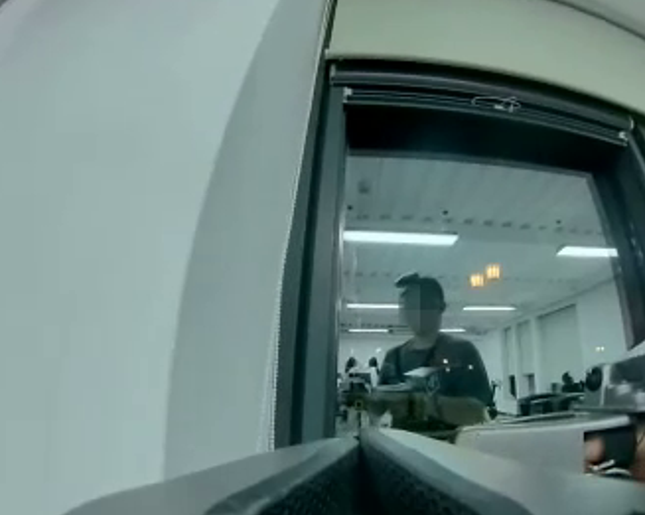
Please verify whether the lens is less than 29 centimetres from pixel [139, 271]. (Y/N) Y
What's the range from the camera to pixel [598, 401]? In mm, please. 135 millimetres
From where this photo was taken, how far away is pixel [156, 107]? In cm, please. 24.4 centimetres
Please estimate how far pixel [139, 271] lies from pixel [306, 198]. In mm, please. 331 millimetres
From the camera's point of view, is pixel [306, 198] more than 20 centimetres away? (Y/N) Y
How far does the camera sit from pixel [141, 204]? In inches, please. 8.0 inches
